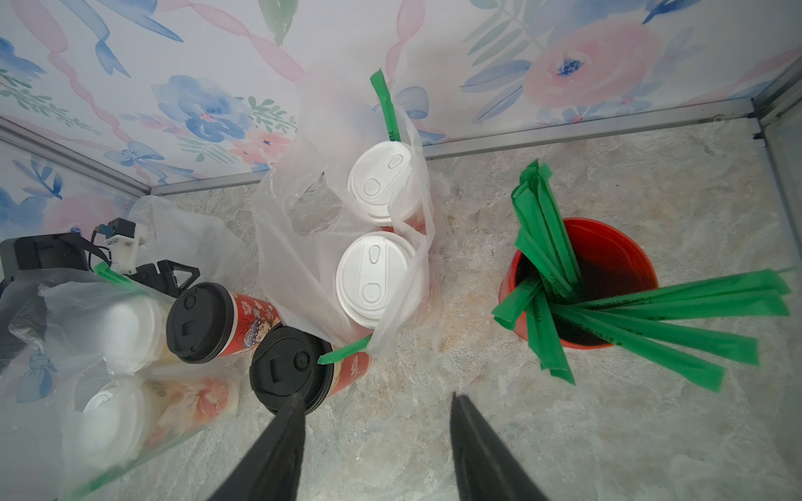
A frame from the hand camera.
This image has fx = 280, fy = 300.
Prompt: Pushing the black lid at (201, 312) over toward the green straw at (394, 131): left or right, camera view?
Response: Right.

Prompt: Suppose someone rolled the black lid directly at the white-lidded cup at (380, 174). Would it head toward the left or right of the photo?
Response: Right.

